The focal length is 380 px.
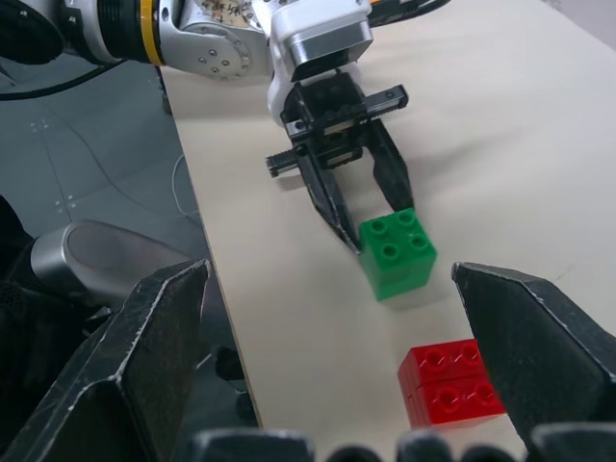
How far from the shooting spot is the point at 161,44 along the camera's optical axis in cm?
26.7

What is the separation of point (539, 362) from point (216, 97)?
12.33 inches

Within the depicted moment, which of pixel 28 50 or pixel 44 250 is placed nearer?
pixel 28 50

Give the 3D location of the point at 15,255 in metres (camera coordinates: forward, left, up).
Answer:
(0.352, 0.270, -0.022)

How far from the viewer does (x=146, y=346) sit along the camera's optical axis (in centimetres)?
6.4

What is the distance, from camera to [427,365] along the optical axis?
15.8cm

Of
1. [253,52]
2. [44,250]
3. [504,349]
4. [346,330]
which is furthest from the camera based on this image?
[44,250]

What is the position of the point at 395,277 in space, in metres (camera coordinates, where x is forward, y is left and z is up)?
(0.198, -0.047, -0.024)

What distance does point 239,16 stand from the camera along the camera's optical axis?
25.1 centimetres

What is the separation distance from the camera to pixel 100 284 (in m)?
0.38

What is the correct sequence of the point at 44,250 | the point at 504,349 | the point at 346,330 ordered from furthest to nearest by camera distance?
the point at 44,250, the point at 346,330, the point at 504,349

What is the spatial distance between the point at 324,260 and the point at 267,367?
70 mm

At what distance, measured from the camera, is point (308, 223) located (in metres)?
0.24

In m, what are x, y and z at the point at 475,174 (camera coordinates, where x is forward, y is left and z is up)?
(0.262, -0.118, 0.039)

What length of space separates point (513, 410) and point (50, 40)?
1.129 feet

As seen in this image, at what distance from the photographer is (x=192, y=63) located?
27.7cm

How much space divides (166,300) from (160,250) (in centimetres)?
40.7

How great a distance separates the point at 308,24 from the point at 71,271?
31.4 cm

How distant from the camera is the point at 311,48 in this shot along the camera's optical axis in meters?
0.18

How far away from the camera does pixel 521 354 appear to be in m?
0.07

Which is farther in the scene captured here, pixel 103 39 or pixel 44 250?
pixel 44 250

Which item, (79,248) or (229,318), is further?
(79,248)

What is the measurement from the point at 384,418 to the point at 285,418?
0.156 feet
